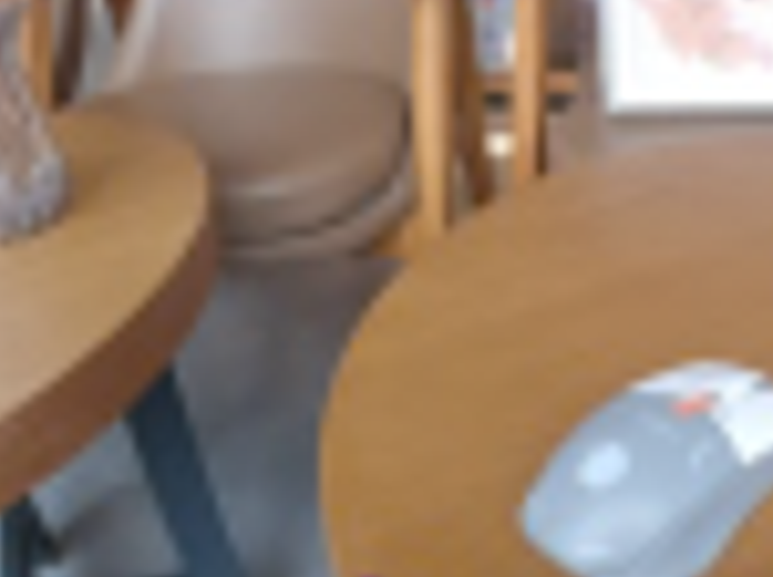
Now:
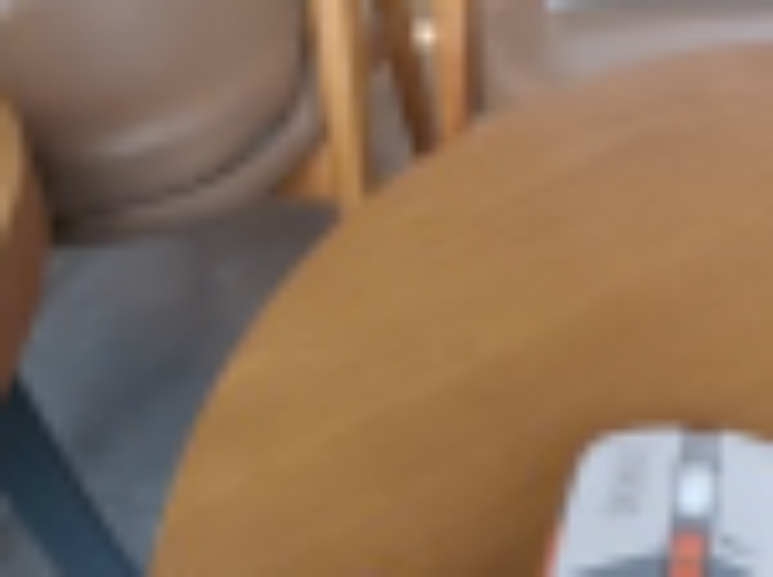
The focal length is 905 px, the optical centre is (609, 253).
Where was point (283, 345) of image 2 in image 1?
[414, 286]
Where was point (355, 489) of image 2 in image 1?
[460, 356]
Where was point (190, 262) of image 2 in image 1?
[275, 322]
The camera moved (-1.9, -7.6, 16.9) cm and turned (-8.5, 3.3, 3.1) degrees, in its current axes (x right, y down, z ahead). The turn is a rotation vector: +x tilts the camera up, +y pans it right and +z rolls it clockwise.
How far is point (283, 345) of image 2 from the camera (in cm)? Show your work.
Same point in image 1: (414, 286)
Lens distortion: too large to triangulate
Estimated depth ~ 29.1 cm
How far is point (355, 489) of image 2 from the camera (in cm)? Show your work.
Same point in image 1: (460, 356)
Lens distortion: too large to triangulate
Estimated depth ~ 24.3 cm
